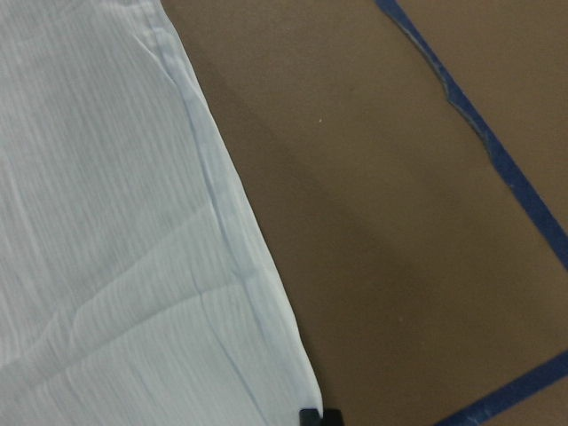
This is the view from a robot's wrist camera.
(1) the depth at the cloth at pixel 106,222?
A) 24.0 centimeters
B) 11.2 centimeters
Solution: A)
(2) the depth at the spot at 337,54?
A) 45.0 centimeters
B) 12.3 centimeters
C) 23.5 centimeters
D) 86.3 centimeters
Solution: C)
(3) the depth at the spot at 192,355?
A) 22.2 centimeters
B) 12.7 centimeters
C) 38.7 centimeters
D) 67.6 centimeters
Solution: A)
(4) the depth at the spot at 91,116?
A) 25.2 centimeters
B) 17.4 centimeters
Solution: A)
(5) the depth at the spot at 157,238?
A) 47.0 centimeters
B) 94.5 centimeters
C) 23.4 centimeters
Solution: C)
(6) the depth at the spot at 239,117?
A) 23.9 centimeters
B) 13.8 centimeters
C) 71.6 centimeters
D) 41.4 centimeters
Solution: A)
